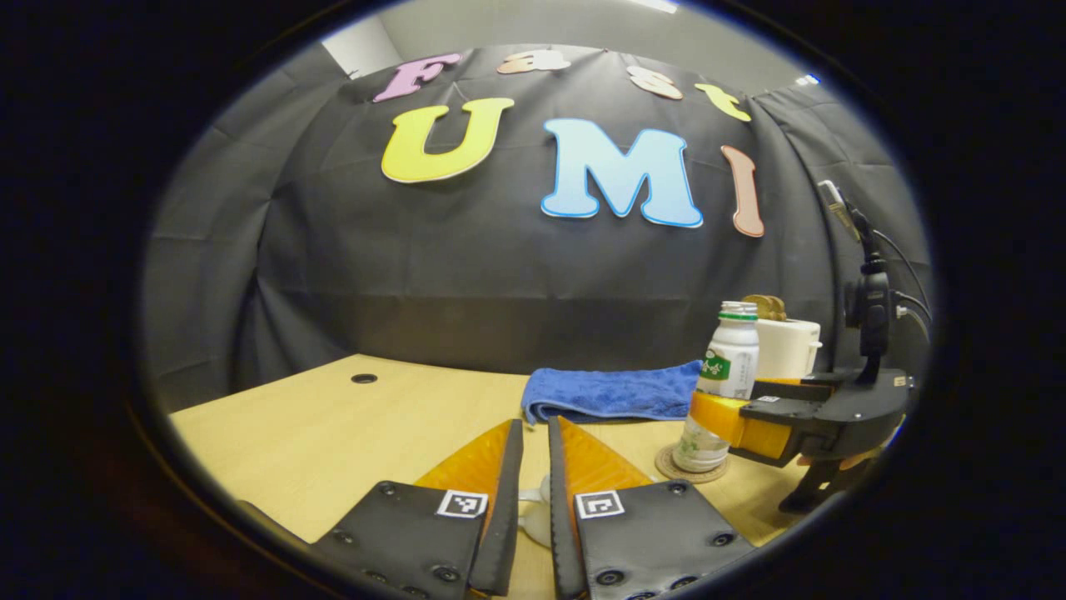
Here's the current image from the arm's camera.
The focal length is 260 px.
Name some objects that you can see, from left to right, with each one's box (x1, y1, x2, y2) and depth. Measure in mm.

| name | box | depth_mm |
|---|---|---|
| colorful letter cutout | [381, 98, 514, 183] | 531 |
| blue towel | [521, 360, 701, 425] | 369 |
| colorful letter cutout | [541, 118, 703, 228] | 512 |
| round cork coaster | [655, 443, 730, 484] | 222 |

